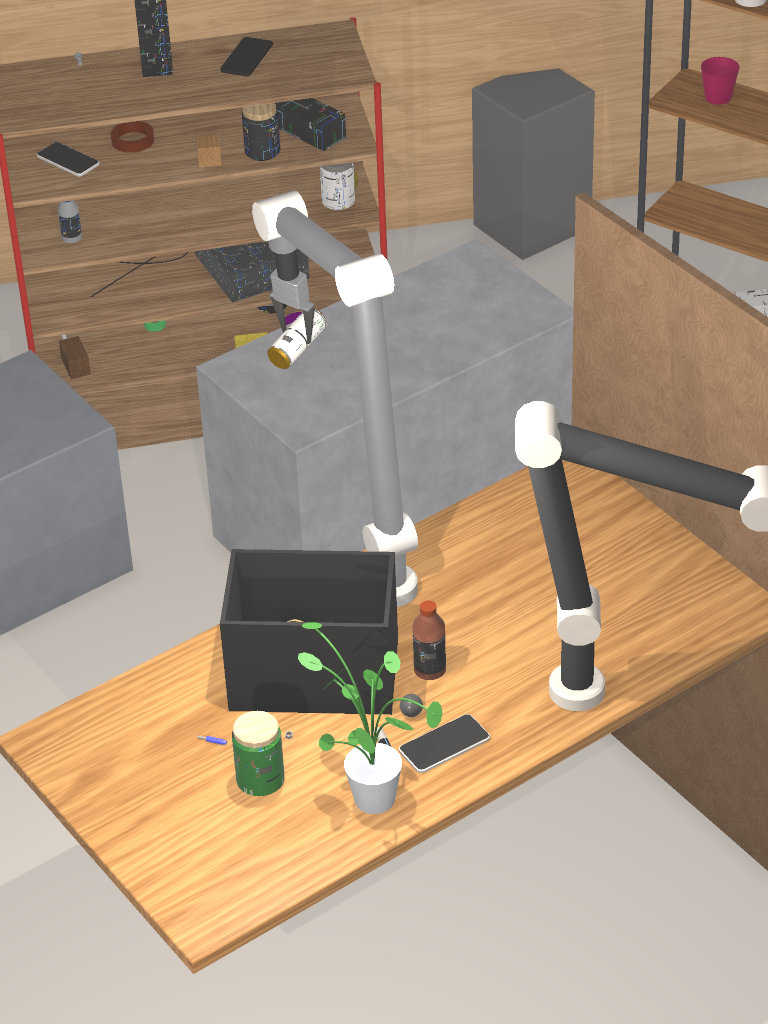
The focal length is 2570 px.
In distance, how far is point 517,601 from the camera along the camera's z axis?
4.911m

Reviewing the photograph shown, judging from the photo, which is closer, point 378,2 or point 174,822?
point 174,822

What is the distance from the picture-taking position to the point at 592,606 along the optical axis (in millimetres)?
4557

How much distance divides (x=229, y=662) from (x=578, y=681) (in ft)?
2.074

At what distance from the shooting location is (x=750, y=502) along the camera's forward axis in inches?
169.49

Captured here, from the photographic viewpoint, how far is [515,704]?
15.426 feet

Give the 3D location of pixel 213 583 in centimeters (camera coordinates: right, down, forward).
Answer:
(-40.3, 16.9, 607.5)

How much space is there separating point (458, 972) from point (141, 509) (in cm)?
163.3

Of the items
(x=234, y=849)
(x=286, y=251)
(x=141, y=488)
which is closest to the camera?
(x=234, y=849)

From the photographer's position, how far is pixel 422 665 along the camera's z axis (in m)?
4.736

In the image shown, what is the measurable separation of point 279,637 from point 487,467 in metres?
1.560

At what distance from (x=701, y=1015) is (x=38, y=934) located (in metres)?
1.358

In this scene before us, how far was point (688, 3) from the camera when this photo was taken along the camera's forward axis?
585.9cm

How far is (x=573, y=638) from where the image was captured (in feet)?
14.998

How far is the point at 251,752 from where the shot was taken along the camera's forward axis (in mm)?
4470

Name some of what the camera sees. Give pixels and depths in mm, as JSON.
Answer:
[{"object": "can", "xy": [294, 341], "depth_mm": 4948}, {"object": "ball", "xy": [409, 707], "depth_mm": 4657}]

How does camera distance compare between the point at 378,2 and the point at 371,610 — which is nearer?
the point at 371,610

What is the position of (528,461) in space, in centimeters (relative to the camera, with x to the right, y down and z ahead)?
(24.2, -8.5, 430.9)
